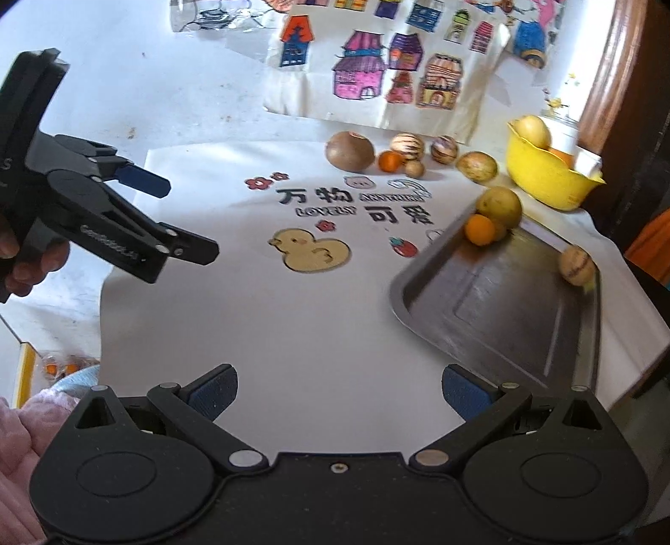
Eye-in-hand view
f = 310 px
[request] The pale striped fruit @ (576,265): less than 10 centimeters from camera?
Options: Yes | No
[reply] No
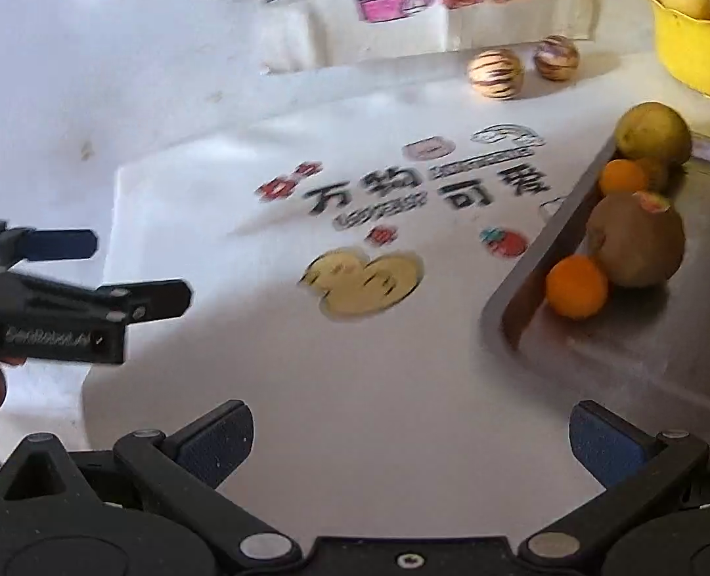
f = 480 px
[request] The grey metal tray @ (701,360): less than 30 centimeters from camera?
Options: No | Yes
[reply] Yes
